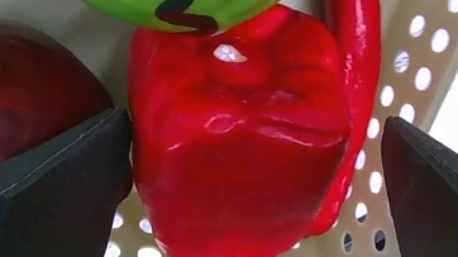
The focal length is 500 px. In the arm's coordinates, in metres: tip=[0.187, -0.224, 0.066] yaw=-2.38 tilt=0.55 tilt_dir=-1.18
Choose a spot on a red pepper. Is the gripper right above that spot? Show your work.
Red pepper: pixel (239, 110)
Where the gripper would land: (251, 129)
Error right in the image: about -0.005 m
Error up in the image: about 0.013 m
Image right, in the arm's axes = (cos(yaw), sin(yaw)) = (cos(-2.38), sin(-2.38)) = (-0.724, -0.690)
Image up, in the arm's axes = (-sin(yaw), cos(yaw)) = (0.690, -0.724)
Move = error right * image right + error up * image up = -0.005 * (-0.724, -0.690) + 0.013 * (0.690, -0.724) = (0.013, -0.006) m
Goal = tip + move = (0.187, -0.224) + (0.013, -0.006) = (0.200, -0.230) m
Length of the move = sqrt(0.013^2 + (-0.006)^2) = 0.014 m
Lined up (within 0.02 m)? 0.014 < 0.02, so yes
